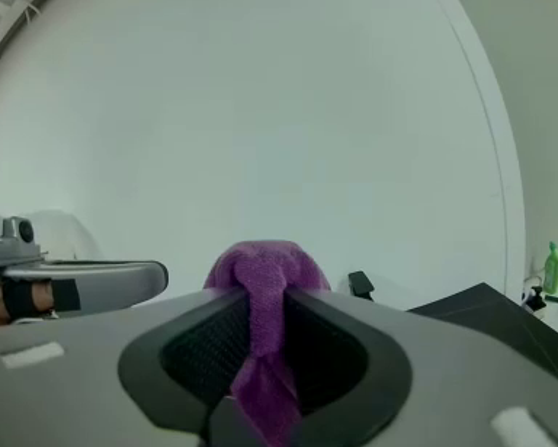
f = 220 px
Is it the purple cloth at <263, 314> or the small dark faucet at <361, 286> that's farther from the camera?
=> The small dark faucet, by depth.
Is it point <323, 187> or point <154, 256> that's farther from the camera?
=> Point <154, 256>, by depth.
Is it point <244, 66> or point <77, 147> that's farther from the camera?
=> Point <77, 147>, by depth.
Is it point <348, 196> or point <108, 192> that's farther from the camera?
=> Point <108, 192>, by depth.
